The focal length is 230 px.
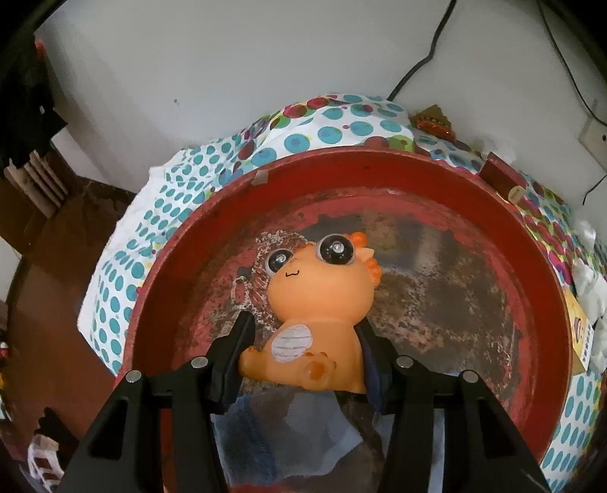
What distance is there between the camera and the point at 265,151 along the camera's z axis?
20.6 cm

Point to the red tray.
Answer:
(538, 273)

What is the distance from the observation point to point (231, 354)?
79 millimetres

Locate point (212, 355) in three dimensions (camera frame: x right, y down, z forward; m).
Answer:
(-0.034, 0.037, 0.079)

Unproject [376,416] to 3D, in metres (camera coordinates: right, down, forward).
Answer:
(0.044, 0.094, 0.110)

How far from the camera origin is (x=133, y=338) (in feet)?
0.347

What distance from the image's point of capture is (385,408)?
6.3 cm

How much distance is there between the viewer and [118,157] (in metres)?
0.710

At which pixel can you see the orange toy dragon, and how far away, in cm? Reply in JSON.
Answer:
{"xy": [318, 303], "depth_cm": 9.3}

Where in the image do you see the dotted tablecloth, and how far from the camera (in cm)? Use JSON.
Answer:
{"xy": [334, 132], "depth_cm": 21.2}

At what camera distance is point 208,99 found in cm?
36.3

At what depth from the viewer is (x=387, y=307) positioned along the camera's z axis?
0.149m

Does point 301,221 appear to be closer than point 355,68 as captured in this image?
Yes

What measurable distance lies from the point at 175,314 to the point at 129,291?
20.9 centimetres

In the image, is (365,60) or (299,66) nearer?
(365,60)

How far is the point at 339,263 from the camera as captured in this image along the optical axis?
0.317 feet

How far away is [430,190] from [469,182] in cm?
3.9

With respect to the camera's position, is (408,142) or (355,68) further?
(355,68)

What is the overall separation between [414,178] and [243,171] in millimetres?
153

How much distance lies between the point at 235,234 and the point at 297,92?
0.273 m
